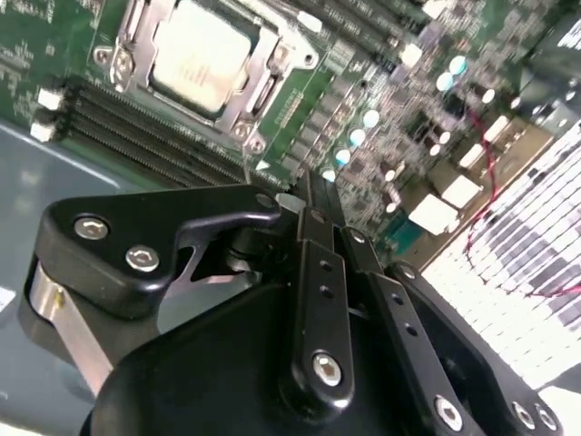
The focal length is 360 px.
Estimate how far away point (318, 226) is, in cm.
11.3
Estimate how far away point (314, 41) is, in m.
0.182
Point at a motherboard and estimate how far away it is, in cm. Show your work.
Location: (376, 94)
Opposite edges: (24, 127), (526, 127)
Span in pixels = 526 − 24 = 502 px
Physical span ≈ 28.3 cm
Distance from the camera = focal length × physical span / span in pixels = 360 × 28.3 / 502 = 20.3 cm
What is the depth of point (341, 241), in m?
0.120
